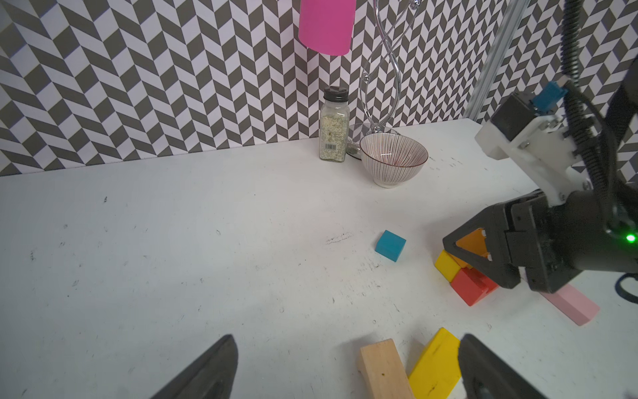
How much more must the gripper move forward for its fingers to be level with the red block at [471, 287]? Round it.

12 centimetres

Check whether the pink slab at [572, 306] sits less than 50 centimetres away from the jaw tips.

yes

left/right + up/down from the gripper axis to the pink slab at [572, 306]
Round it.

25 centimetres right and 10 centimetres down

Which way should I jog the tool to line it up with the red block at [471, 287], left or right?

right

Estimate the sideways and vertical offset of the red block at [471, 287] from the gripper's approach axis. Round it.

14 centimetres right and 8 centimetres down

